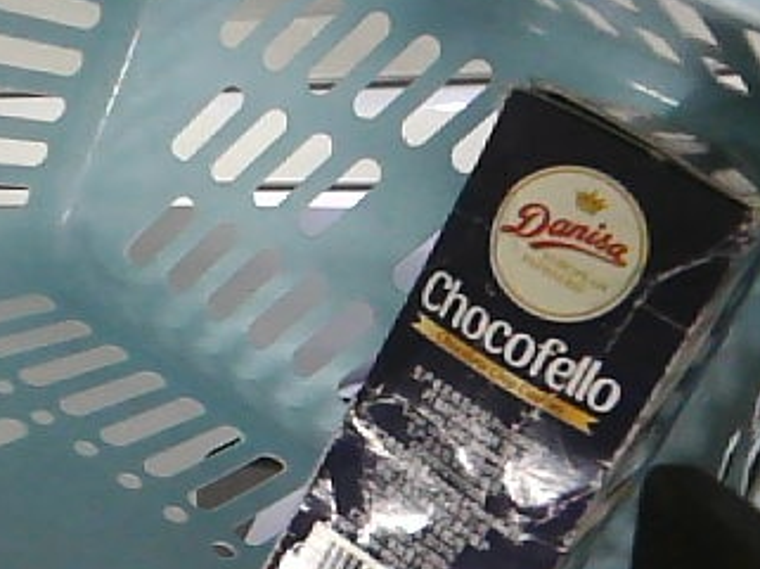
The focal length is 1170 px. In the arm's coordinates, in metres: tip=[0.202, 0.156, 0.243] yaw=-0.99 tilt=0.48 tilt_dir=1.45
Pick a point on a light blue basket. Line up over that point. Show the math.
Light blue basket: at (48, 39)
Going straight down, the gripper lands at: (448, 436)
Gap right in the picture ≈ -0.166 m
Gap up in the picture ≈ 0.086 m
Picture right, in the arm's axes = (cos(yaw), sin(yaw)) = (cos(-0.99), sin(-0.99)) = (0.549, -0.836)
Picture up, in the arm's axes = (-sin(yaw), cos(yaw)) = (0.836, 0.549)
Move = gap right · picture right + gap up · picture up = -0.166 · (0.549, -0.836) + 0.086 · (0.836, 0.549) = (-0.019, 0.186) m
New position = tip + move = (0.202, 0.156) + (-0.019, 0.186) = (0.183, 0.342) m
Length of the move = √((-0.019)² + 0.186²) = 0.187 m
Already lined up (within 0.02 m)? 0.187 ≥ 0.02, so no
